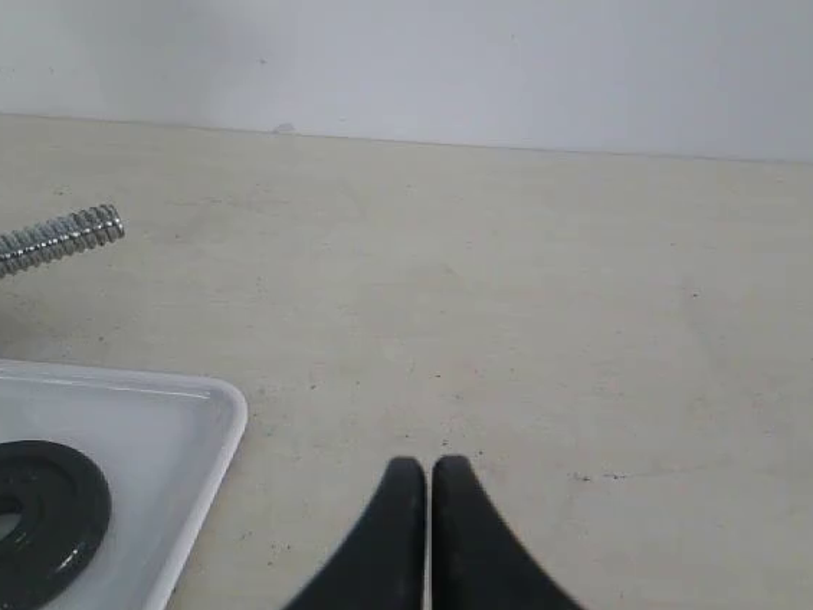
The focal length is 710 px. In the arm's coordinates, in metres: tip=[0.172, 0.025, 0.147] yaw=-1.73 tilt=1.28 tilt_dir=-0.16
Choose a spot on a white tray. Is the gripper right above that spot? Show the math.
White tray: at (160, 432)
Spot straight below the gripper: below the picture
Offset right in the picture ≈ -0.138 m
Offset up in the picture ≈ 0.178 m
Picture right, in the arm's axes = (cos(yaw), sin(yaw)) = (cos(-1.73), sin(-1.73)) = (-0.159, -0.987)
Picture up, in the arm's axes = (-sin(yaw), cos(yaw)) = (0.987, -0.159)
Move = offset right × picture right + offset up × picture up = -0.138 × (-0.159, -0.987) + 0.178 × (0.987, -0.159) = (0.198, 0.108) m
New position = tip + move = (0.172, 0.025) + (0.198, 0.108) = (0.370, 0.133) m
Length of the move = √(0.198² + 0.108²) = 0.226 m
Lined up (within 0.02 m)? 0.226 ≥ 0.02, so no
